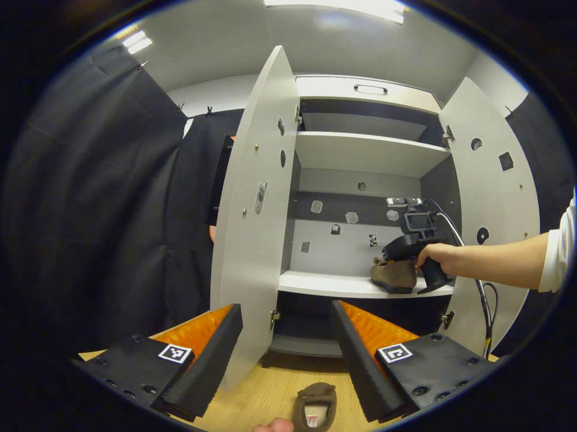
The spot at (156, 155) vs the spot at (377, 281): is the first one farther from the camera? Reply YES or NO. YES.
Tell me the distance between the camera and the spot at (152, 303). 74.6 centimeters.
Looking at this photo, what's the depth of the spot at (345, 262)? 72.4 centimeters.
Is the spot at (433, 165) further back in the scene than the spot at (354, 232)? Reply YES or NO. NO.
Give me the range from the camera to the spot at (408, 161). 56.1 centimeters.
